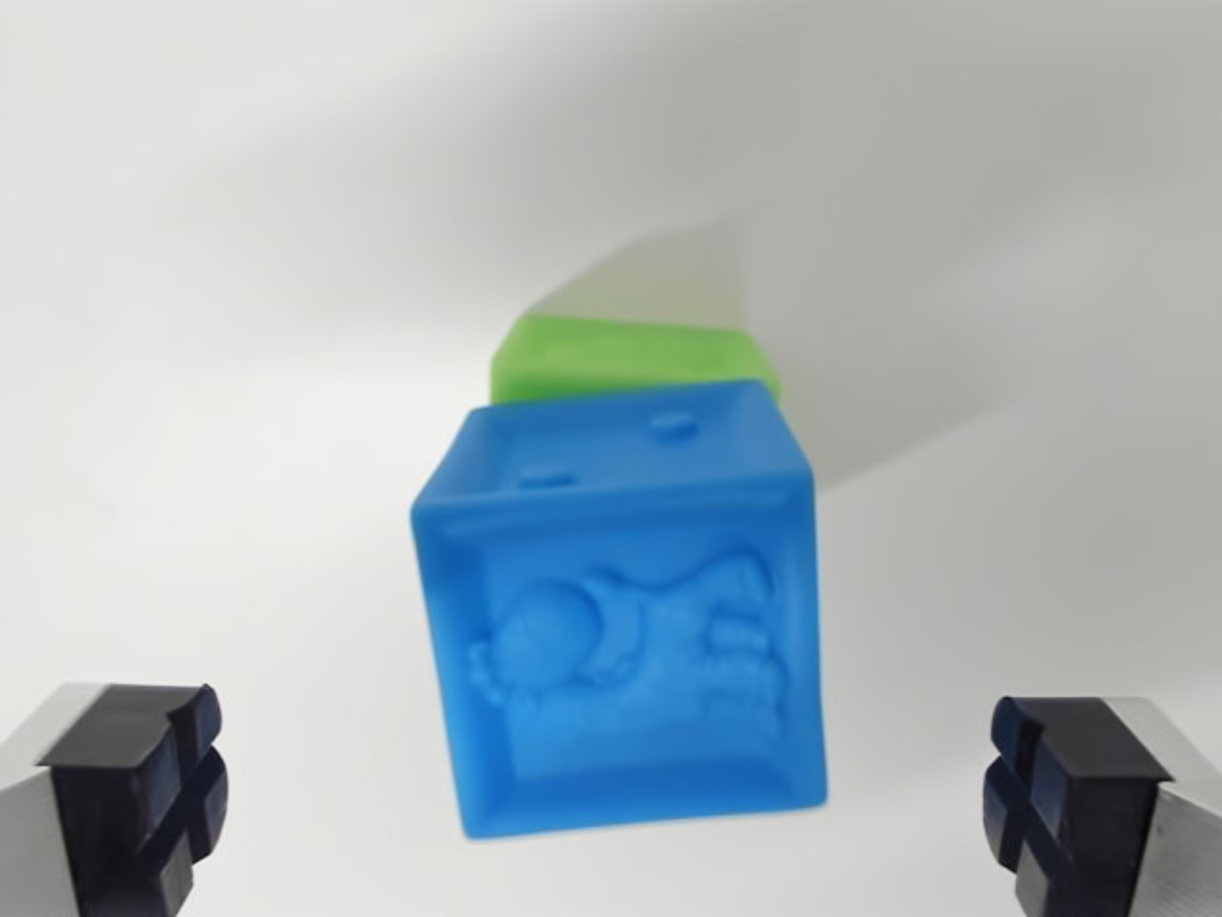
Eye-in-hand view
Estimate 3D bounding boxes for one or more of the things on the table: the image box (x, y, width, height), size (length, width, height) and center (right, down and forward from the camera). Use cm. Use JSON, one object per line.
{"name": "blue toy block", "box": [412, 382, 415, 455], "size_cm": [5.3, 5.3, 10.3], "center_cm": [0.4, 1.2, 18.3]}

